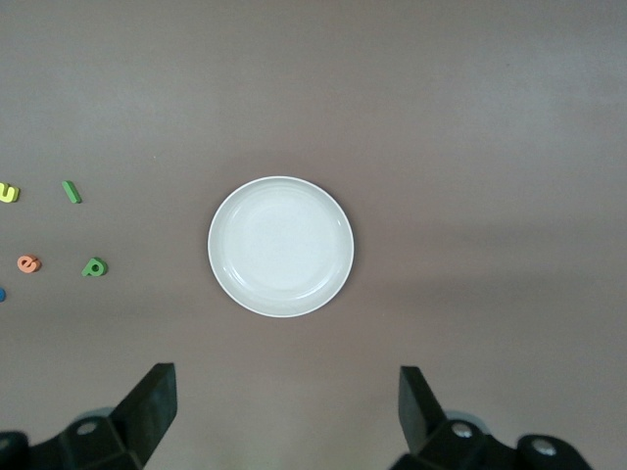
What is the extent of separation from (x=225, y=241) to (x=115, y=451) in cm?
44.2

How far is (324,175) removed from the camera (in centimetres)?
51.8

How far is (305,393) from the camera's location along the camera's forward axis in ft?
1.94

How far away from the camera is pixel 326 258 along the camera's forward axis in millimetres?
537

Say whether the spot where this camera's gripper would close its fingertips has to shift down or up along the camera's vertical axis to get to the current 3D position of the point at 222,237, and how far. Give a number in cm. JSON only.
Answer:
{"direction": "up", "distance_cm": 5.8}

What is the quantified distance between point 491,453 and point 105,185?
1.831ft

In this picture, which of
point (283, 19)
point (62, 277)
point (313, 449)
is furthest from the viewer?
point (313, 449)

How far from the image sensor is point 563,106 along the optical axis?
49.5cm

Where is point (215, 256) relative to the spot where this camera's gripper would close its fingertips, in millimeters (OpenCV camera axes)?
(-129, -33, 361)

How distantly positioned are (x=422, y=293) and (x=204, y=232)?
1.070 feet

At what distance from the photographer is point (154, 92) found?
0.50m

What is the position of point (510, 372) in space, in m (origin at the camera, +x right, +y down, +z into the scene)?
(0.300, 0.209, 0.579)

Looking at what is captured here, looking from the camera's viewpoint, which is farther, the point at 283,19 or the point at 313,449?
the point at 313,449

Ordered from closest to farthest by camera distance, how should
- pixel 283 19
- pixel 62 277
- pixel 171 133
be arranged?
pixel 283 19 → pixel 171 133 → pixel 62 277

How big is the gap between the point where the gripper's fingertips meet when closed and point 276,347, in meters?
0.43

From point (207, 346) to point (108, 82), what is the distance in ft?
1.29

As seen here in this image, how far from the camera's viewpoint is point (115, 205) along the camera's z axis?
530 mm

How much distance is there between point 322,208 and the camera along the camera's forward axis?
1.700 ft

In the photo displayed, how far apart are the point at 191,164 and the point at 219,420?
1.326 ft

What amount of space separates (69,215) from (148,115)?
18.6 centimetres

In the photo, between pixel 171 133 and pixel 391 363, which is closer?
pixel 171 133

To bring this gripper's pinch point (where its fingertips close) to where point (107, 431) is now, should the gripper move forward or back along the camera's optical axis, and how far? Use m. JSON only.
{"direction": "back", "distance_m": 0.058}

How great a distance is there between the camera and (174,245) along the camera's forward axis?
541mm

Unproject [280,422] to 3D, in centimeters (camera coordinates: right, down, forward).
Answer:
(-5.6, 29.8, 60.3)

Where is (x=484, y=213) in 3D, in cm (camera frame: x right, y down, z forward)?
(23.5, -3.2, 52.7)

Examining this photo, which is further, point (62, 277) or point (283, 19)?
point (62, 277)

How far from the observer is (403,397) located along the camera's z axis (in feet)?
0.48
